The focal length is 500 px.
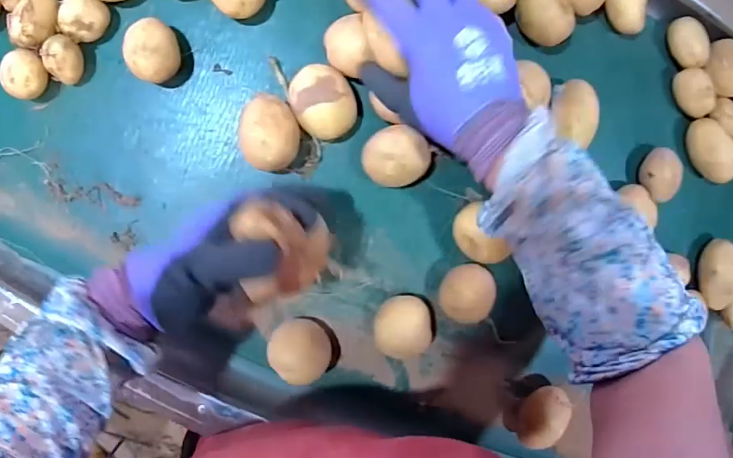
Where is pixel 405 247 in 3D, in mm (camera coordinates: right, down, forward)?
(35, 17, 443)

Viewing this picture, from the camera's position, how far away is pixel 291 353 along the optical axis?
0.406 metres

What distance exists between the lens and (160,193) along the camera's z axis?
0.434 meters

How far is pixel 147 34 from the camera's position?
0.373 metres

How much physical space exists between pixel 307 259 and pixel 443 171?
0.556 feet

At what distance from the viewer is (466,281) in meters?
0.415

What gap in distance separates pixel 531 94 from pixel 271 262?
25.3cm

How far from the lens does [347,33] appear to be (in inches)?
14.89

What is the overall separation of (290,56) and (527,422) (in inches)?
16.08

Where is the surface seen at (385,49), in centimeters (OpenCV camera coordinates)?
(1.8, -12.9, 34.3)

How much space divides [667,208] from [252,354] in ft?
1.391

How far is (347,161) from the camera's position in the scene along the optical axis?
0.434 m

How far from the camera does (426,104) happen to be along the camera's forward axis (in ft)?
1.066

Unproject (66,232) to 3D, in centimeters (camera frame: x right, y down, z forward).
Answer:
(-30.0, 0.6, 43.1)

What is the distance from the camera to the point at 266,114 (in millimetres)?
383

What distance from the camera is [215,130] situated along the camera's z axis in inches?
16.90
